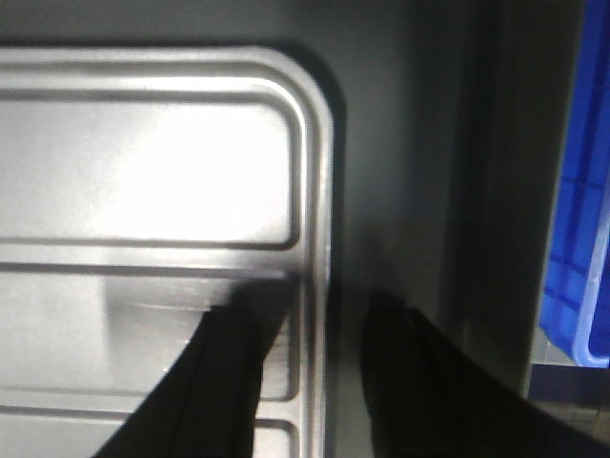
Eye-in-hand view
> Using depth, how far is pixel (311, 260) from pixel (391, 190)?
2.7 centimetres.
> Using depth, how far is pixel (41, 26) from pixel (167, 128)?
3.6 centimetres.
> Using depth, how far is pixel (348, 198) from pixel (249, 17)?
4.7 centimetres.
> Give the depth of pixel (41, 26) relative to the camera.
11.0 centimetres.
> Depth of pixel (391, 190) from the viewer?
11.7 centimetres.
